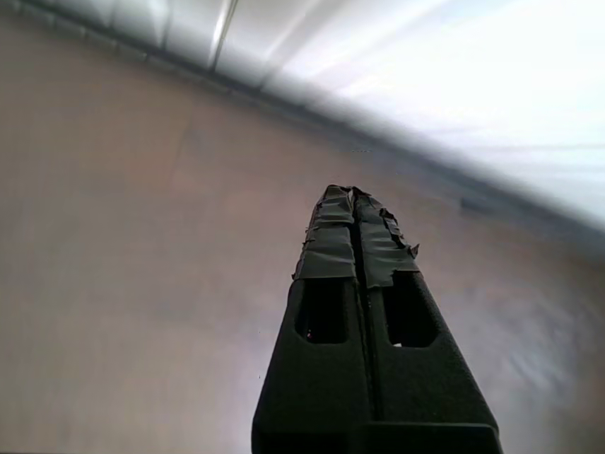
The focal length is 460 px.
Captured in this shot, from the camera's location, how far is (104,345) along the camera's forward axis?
47.3 cm

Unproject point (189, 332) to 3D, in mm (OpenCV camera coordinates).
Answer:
(-122, 113, 493)

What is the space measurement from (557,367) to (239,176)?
0.509m

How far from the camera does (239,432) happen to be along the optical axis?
52.2cm

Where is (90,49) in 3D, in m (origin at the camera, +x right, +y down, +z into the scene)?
(-0.201, -0.168, 0.435)

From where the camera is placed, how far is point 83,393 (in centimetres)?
47.5

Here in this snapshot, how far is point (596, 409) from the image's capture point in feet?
2.162

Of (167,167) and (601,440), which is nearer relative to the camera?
(167,167)

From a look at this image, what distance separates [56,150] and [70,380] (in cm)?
23.1

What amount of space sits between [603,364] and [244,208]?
1.851 ft

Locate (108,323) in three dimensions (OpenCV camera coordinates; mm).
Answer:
(-199, 99, 471)

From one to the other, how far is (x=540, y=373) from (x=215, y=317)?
17.76 inches

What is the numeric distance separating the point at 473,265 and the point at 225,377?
1.073 ft

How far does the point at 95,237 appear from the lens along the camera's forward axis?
1.501ft

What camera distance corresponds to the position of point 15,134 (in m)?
0.429

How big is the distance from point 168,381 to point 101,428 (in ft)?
0.273

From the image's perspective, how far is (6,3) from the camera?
16.37 inches

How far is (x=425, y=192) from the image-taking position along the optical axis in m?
0.561

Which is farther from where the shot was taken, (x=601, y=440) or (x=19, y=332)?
(x=601, y=440)

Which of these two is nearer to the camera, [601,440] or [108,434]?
[108,434]

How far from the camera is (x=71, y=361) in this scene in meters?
0.467
